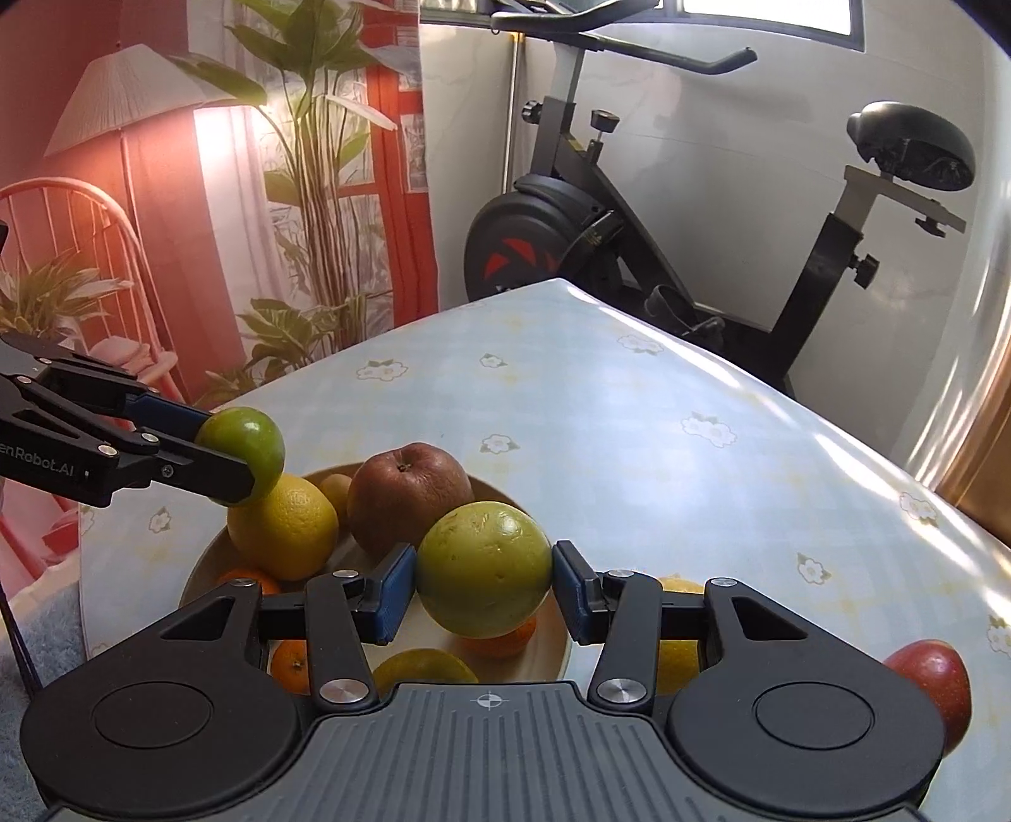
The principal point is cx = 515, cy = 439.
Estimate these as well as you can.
x, y, z in centimeters of the red apple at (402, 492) relative to the camera (x right, y down, z forward)?
(-3.9, 2.3, 21.6)
